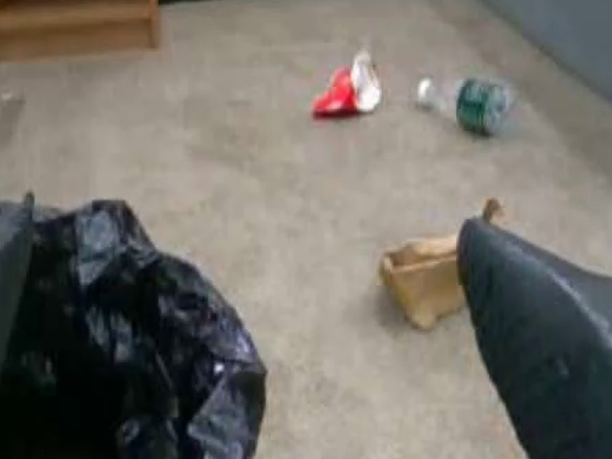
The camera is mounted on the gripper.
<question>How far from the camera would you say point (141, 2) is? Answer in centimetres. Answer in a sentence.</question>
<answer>The depth of point (141, 2) is 153.9 centimetres.</answer>
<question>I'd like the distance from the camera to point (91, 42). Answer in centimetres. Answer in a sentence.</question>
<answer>From the lens, point (91, 42) is about 148.3 centimetres away.</answer>
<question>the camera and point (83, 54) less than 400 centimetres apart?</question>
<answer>Yep.</answer>
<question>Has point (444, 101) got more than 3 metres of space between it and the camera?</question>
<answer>Nope.</answer>
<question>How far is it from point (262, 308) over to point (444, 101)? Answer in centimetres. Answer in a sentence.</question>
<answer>The distance from point (262, 308) to point (444, 101) is 55.7 centimetres.</answer>
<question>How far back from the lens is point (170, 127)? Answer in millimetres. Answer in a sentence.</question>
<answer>Looking through the camera, point (170, 127) is about 1187 millimetres away.</answer>
